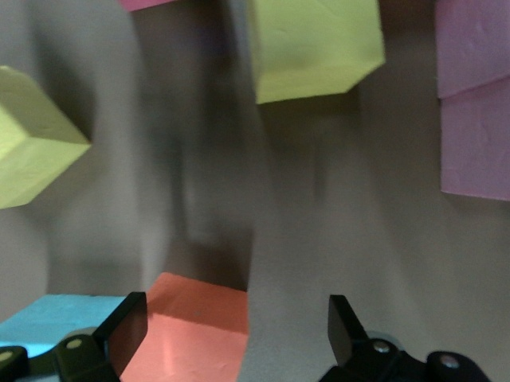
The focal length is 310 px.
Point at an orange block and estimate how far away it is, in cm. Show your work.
Location: (195, 342)
Opposite edges: (148, 328), (244, 351)
Span in pixels = √((244 − 148)² + (351 − 328)²) = 99 px
True span ≈ 4.9 cm
Depth = focal length × true span / span in pixels = 310 × 4.9 / 99 = 15.3 cm
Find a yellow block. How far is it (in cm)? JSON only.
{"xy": [41, 142], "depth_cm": 15.1}
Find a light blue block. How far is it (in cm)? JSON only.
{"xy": [37, 326], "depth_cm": 16.4}
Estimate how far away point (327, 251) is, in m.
0.213
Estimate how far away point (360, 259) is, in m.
0.214
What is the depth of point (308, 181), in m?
0.208
